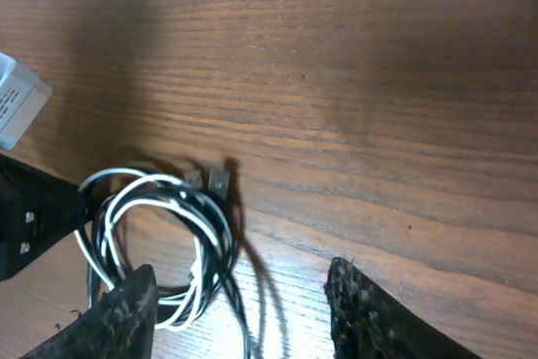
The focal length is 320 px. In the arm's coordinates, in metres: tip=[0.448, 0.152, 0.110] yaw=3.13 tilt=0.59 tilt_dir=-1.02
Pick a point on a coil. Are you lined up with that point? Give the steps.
Coil: pixel (145, 178)
Going straight down, the gripper lands at: (297, 244)
Gap right in the image ≈ -0.104 m
Gap up in the image ≈ 0.043 m
Image right, in the arm's axes = (cos(yaw), sin(yaw)) = (cos(3.13), sin(3.13)) = (-1.000, 0.012)
Image up, in the arm's axes = (-sin(yaw), cos(yaw)) = (-0.012, -1.000)
Move = gap right * image right + gap up * image up = -0.104 * (-1.000, 0.012) + 0.043 * (-0.012, -1.000) = (0.103, -0.044) m
New position = tip + move = (0.448, 0.152) + (0.103, -0.044) = (0.551, 0.108) m
Length of the move = sqrt(0.103^2 + (-0.044)^2) = 0.112 m
Lined up (within 0.02 m)? 0.112 >= 0.02, so no
